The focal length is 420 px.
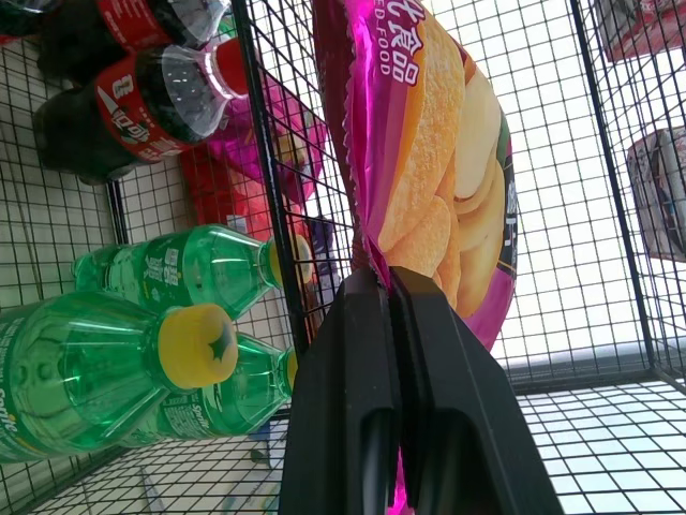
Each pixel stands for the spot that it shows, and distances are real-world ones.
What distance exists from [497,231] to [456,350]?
96 millimetres

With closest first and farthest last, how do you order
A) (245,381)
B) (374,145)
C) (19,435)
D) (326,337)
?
1. (326,337)
2. (374,145)
3. (19,435)
4. (245,381)

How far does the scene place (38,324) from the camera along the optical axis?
0.148 m

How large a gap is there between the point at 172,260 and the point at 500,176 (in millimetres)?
189

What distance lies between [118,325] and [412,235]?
11.0 centimetres

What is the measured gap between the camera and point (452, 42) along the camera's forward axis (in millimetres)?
123

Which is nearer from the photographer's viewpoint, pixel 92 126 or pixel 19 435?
pixel 19 435

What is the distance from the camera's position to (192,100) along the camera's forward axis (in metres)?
0.255

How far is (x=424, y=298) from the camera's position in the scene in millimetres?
77

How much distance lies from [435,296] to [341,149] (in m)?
0.043

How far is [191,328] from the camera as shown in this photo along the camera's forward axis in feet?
0.488

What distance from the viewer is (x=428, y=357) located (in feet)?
0.215

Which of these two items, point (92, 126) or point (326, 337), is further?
point (92, 126)

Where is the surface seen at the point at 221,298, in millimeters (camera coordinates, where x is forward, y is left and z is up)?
(251, 71, -26)

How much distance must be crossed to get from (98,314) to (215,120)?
166mm

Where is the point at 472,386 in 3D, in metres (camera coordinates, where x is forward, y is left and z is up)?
(0.062, -0.020, -0.019)

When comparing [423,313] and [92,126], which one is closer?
[423,313]

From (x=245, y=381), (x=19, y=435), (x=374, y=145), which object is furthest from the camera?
(x=245, y=381)

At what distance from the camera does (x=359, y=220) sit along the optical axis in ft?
0.316

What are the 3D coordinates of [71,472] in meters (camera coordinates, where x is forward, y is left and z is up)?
(0.249, 0.161, -0.130)

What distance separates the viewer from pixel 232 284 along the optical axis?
0.821 feet

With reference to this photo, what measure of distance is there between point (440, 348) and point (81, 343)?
132 mm

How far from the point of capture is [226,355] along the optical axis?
0.534 ft
